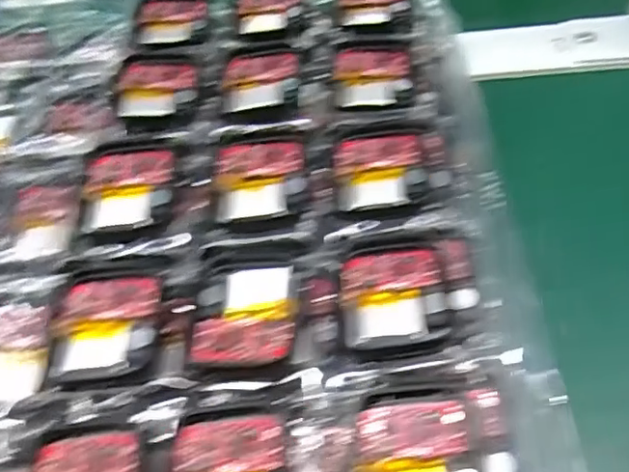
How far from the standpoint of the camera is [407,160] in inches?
9.10

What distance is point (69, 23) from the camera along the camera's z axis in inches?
12.75

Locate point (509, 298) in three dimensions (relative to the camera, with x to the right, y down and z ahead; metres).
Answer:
(0.068, 0.022, 0.204)

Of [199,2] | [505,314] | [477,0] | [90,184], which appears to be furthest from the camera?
[477,0]

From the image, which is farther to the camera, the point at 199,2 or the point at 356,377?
the point at 199,2

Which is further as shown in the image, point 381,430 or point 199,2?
point 199,2

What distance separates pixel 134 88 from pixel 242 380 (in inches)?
5.88

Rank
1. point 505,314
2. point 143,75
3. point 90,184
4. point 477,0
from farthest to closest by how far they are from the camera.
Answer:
point 477,0 > point 143,75 > point 90,184 > point 505,314

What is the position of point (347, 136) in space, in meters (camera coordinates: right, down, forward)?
(0.014, -0.040, 0.242)

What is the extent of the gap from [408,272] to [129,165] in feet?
0.40

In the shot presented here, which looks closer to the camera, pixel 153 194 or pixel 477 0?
pixel 153 194

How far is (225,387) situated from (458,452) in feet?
0.24

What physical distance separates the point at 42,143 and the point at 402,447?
8.10 inches

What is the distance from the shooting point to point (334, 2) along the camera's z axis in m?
0.30

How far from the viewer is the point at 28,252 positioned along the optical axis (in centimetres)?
24.2

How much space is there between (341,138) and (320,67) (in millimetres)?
45

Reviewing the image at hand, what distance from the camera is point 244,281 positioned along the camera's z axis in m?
0.21

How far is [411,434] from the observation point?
0.17 m

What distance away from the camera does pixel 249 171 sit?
237mm

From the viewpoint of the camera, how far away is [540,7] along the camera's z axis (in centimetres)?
74.2

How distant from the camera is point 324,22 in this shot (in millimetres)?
288

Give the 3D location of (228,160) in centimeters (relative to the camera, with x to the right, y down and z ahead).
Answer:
(-3.4, -3.0, 24.2)

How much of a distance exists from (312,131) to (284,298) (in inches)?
2.96
